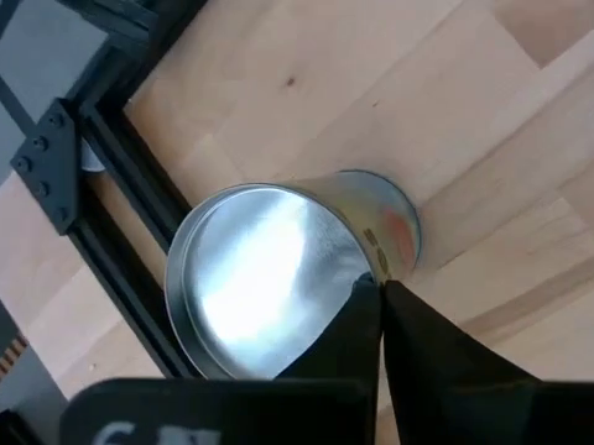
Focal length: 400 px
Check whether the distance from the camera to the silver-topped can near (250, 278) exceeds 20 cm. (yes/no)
No.
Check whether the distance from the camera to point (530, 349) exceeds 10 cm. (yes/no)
Yes.
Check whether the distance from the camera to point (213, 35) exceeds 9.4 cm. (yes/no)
Yes.
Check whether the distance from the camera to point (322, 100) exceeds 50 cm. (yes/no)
No.
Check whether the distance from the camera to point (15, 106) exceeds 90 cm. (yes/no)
Yes.
